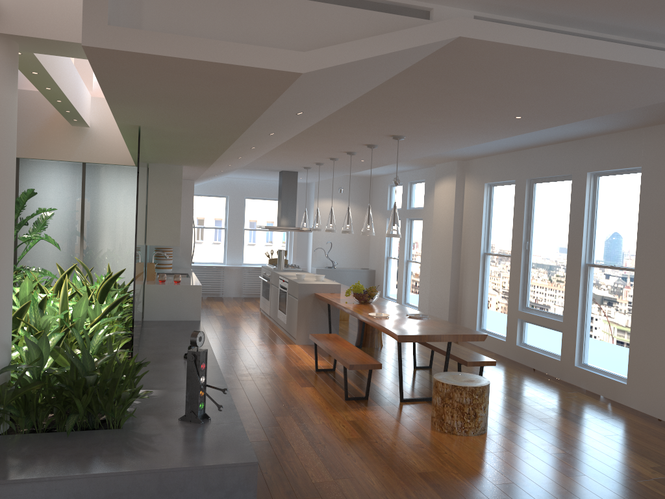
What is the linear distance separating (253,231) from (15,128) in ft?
30.2

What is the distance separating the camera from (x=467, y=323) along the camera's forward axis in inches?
337

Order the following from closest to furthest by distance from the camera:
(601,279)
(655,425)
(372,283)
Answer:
(655,425) → (601,279) → (372,283)

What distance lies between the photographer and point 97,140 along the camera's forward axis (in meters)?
7.24

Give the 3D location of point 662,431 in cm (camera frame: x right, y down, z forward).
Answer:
(281, 156, 492)

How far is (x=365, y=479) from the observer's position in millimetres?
3707

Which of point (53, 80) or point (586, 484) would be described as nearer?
point (586, 484)

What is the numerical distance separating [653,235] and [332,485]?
3.85 meters

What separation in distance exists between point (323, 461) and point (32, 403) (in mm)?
1871

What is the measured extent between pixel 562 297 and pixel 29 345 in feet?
18.2

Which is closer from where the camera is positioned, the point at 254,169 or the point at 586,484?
the point at 586,484

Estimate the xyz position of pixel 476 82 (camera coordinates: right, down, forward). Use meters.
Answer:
(0.87, -1.01, 3.48)

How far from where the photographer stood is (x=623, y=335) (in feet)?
19.1

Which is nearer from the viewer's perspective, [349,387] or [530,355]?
[349,387]

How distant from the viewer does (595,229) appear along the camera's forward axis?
6274 millimetres

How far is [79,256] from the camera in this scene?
7332 mm

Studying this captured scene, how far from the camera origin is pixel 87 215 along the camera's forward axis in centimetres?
733

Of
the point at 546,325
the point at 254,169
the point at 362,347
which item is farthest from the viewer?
the point at 254,169

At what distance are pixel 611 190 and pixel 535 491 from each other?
11.9 ft

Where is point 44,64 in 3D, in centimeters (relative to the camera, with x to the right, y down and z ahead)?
(-216, -139, 433)

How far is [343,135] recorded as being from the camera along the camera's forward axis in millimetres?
5736

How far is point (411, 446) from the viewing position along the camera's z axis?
432 centimetres

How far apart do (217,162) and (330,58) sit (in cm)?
426
